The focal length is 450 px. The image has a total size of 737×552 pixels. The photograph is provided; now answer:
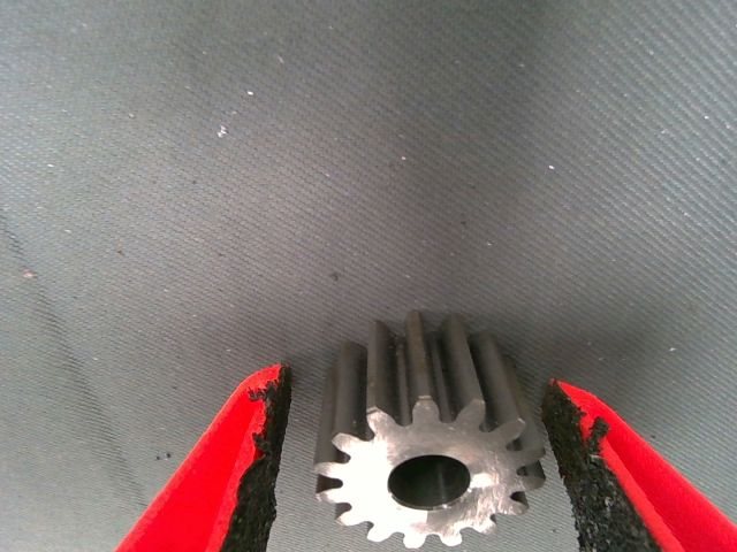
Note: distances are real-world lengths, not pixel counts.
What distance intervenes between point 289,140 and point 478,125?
0.102 ft

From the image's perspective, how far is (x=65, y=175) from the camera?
0.075m

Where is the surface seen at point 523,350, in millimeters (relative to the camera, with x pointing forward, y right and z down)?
(96, 32, 15)

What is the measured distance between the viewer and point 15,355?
94mm

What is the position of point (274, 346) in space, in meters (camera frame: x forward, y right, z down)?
(0.094, -0.021, 0.014)

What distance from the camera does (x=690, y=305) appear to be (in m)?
0.091

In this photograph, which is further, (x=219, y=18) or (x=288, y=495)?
(x=288, y=495)

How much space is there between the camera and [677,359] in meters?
0.099

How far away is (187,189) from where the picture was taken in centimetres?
7.7

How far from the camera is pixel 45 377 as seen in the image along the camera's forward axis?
97mm

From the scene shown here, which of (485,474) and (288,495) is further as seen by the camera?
(288,495)

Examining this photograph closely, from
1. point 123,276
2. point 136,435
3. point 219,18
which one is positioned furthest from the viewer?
point 136,435

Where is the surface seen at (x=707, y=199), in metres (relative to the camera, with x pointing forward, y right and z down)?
(0.080, 0.060, -0.015)

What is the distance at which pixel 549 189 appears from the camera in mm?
79

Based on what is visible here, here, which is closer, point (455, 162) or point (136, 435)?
point (455, 162)

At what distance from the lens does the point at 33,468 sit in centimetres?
11.3

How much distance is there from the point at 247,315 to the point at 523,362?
0.060 metres

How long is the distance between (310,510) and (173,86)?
0.111 meters

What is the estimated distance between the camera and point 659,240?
0.084 m

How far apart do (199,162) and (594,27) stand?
0.065m

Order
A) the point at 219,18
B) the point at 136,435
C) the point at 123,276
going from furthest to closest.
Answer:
the point at 136,435
the point at 123,276
the point at 219,18

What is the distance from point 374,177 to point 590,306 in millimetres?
52

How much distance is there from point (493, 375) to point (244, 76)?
0.221ft
